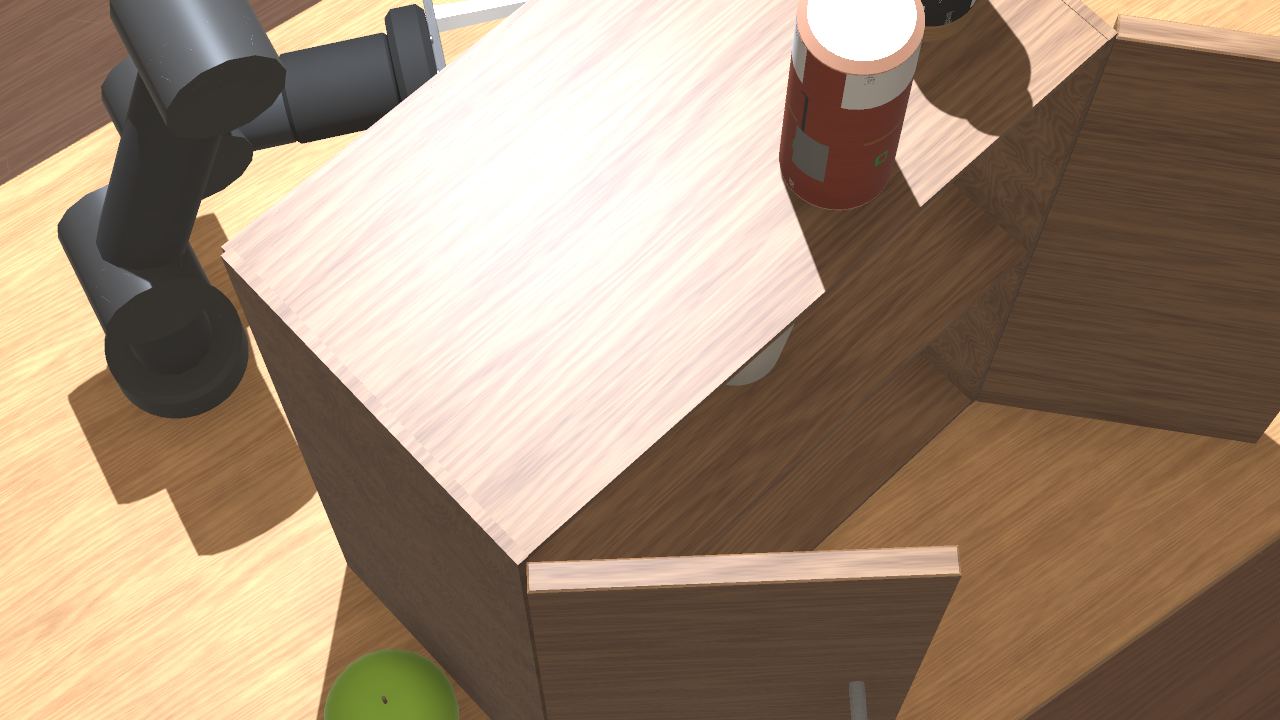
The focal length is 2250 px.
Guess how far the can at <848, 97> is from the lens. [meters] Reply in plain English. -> Close to 0.93 meters.
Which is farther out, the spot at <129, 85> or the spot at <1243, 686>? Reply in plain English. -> The spot at <1243, 686>.
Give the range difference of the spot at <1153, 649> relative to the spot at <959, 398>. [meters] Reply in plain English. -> It's 0.62 meters farther away.
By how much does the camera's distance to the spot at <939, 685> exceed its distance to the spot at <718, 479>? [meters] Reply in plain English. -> Approximately 0.21 meters.
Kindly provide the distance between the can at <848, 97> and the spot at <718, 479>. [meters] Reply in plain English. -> Roughly 0.35 meters in a straight line.
